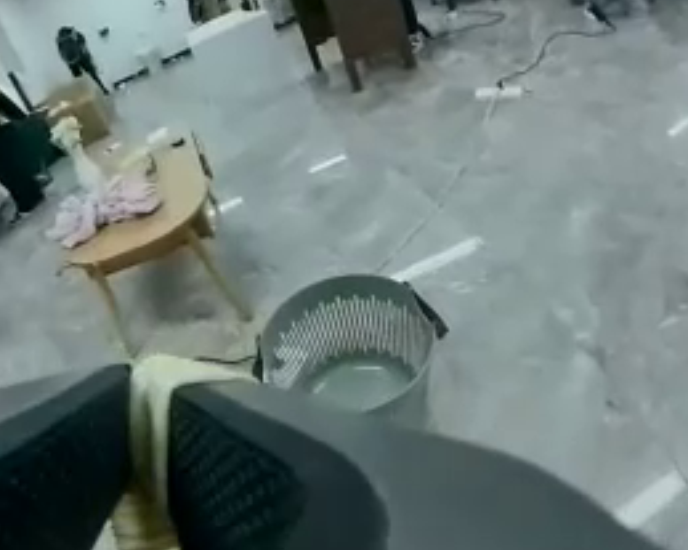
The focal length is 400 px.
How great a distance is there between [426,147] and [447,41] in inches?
57.09

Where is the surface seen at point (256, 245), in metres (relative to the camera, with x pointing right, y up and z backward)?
(-0.343, 0.112, -1.639)

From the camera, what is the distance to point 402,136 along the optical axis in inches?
79.08

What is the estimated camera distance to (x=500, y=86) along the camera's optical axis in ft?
6.900

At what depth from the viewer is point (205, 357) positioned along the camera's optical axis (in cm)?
126.1

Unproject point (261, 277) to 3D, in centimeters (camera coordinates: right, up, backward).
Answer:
(-29.2, -1.5, -150.0)

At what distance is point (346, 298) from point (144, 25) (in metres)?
4.861

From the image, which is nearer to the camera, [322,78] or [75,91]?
[322,78]

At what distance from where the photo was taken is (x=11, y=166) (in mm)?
2302

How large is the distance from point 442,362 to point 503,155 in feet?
3.161

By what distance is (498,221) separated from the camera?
1458 millimetres

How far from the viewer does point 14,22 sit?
10.419ft

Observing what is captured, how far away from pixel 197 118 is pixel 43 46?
9.350ft

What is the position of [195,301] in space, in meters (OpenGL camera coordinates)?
(-0.534, -0.114, -1.462)

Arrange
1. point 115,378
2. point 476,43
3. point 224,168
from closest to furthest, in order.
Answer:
point 115,378
point 224,168
point 476,43

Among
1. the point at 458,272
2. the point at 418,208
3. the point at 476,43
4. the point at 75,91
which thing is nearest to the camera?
the point at 458,272

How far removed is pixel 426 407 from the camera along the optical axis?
103.1cm

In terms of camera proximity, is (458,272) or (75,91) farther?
(75,91)

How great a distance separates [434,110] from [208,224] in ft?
4.891

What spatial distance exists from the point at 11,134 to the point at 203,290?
2296 mm

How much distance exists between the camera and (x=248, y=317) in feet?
4.434

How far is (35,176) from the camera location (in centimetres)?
265.3

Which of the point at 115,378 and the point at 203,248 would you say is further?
the point at 203,248
